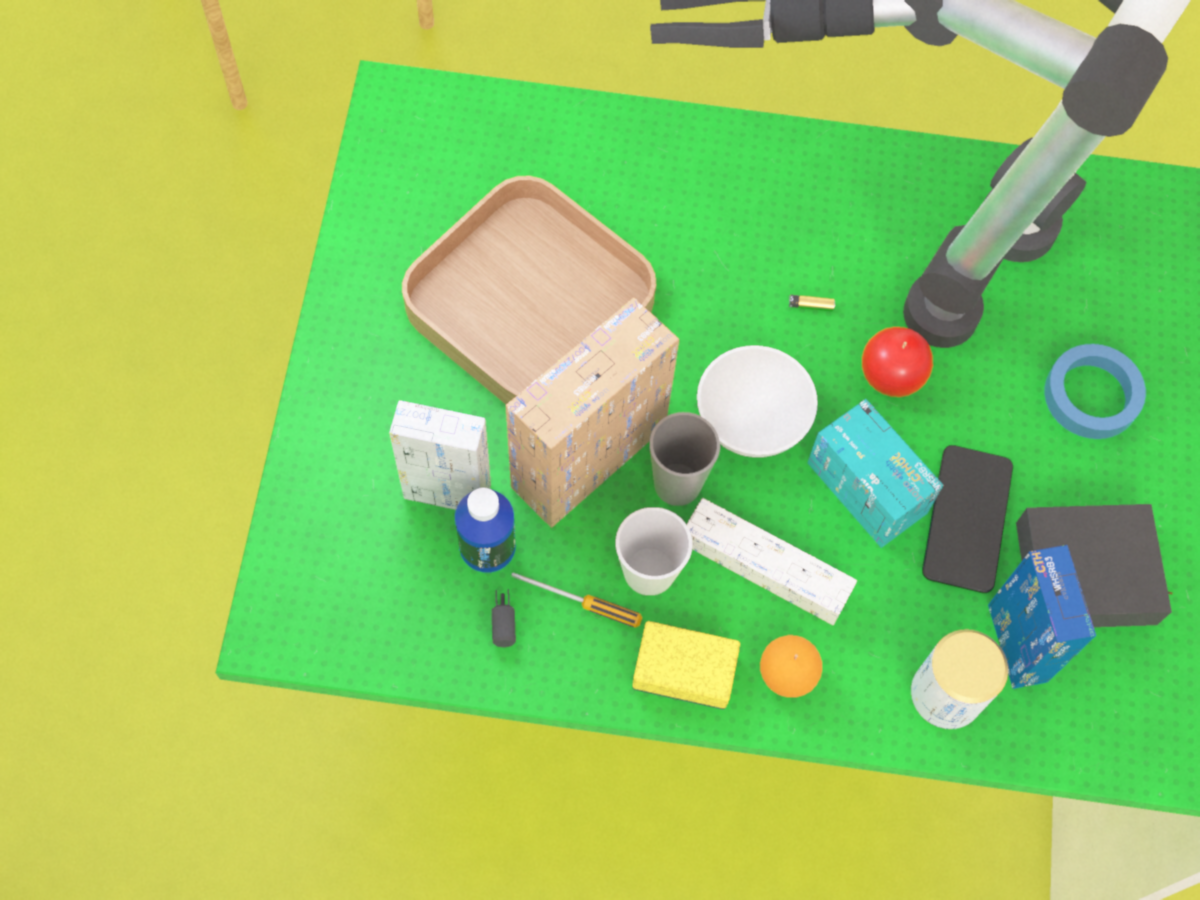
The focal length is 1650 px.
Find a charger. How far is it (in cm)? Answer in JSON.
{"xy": [503, 623], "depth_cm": 168.6}
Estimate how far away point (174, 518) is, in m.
2.674
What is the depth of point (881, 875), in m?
2.477
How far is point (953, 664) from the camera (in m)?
1.599
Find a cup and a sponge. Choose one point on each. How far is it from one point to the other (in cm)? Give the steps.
Cup: pixel (682, 454), depth ~ 177.2 cm
Sponge: pixel (686, 665), depth ~ 166.4 cm
Difference in the image plane ~ 21.3 cm
Depth difference = 177.2 - 166.4 = 10.8 cm
Total distance = sqrt(difference in the image plane**2 + depth difference**2) = sqrt(21.3**2 + 10.8**2) = 23.9 cm
